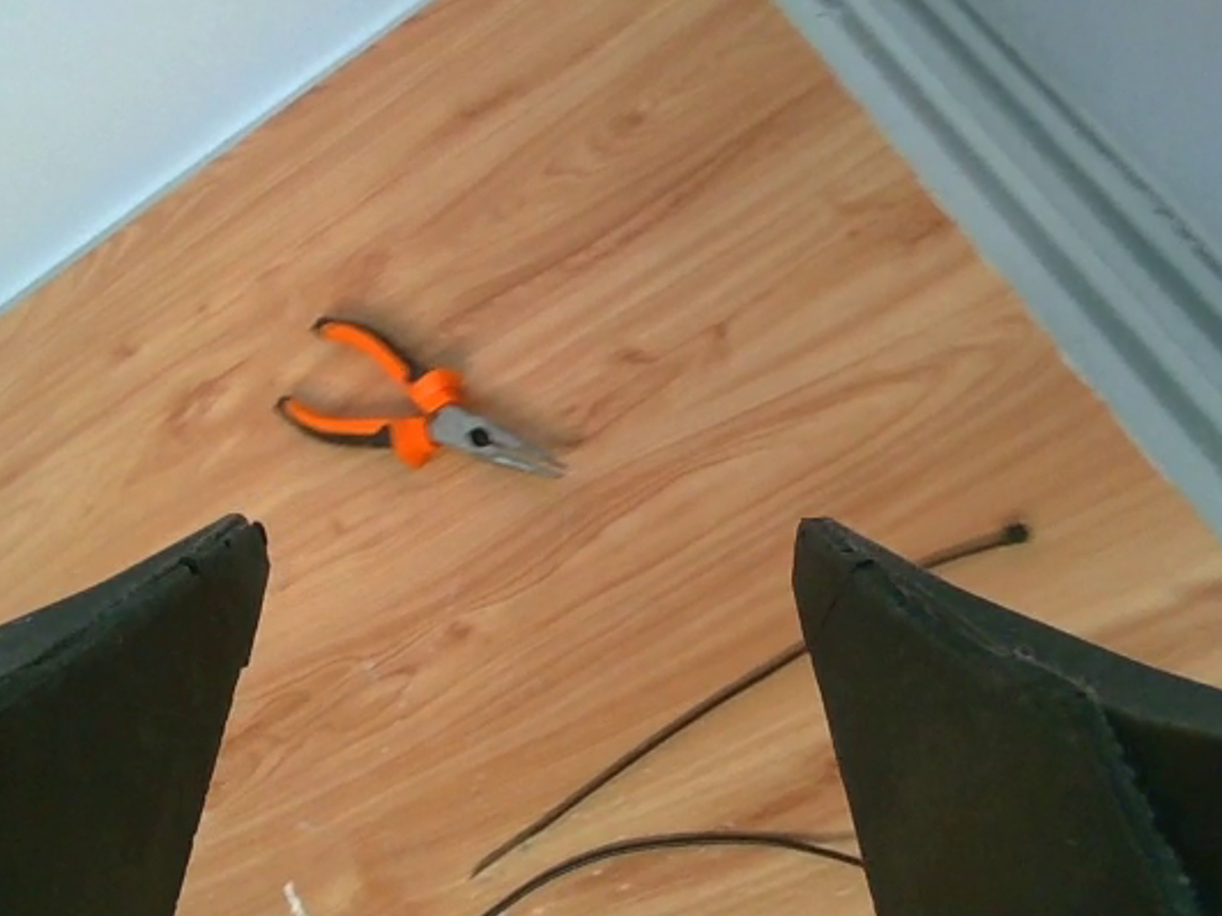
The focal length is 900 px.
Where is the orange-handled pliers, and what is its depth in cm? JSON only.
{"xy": [443, 424], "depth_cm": 40.2}
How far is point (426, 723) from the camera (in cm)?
38.1
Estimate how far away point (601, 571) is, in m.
0.371
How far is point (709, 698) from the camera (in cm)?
34.0
